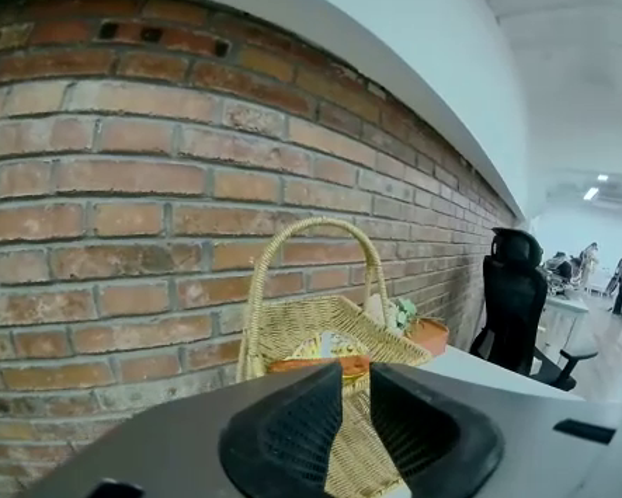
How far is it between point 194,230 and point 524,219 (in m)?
3.027

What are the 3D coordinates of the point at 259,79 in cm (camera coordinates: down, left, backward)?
(-29.9, 10.2, -32.6)

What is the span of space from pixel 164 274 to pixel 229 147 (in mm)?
220

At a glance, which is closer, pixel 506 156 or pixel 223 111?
pixel 223 111

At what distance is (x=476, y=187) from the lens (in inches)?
36.18

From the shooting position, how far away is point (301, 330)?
0.954 ft

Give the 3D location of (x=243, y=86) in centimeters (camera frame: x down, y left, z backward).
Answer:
(-27.6, 12.4, -31.7)

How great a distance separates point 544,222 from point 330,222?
561.3 centimetres

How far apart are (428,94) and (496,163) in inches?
24.79

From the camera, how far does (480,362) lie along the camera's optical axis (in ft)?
1.390

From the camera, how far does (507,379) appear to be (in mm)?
334

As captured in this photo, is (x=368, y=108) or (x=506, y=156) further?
(x=506, y=156)

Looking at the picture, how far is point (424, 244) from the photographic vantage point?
678 mm

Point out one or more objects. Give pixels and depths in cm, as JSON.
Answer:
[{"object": "basket", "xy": [318, 313], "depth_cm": 31.6}]

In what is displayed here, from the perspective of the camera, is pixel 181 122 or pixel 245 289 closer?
pixel 181 122

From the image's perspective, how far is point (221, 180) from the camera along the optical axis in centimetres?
33.0

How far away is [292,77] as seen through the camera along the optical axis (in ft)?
1.165

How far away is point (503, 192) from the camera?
1.062m
